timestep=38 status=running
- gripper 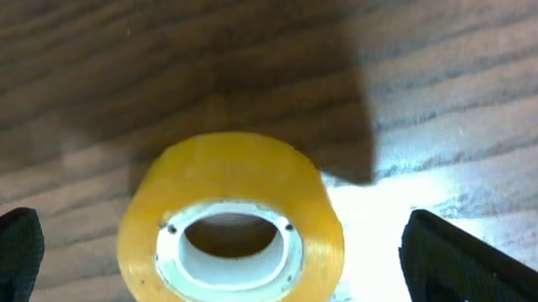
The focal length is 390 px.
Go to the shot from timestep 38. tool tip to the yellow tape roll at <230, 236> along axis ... 14 millimetres
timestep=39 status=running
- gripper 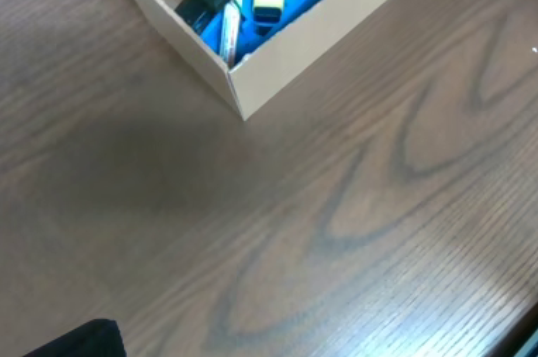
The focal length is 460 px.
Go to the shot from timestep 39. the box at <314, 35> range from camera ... 368 millimetres
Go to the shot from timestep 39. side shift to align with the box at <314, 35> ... 12 millimetres to the left
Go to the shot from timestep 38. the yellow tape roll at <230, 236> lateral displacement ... 4 millimetres to the right
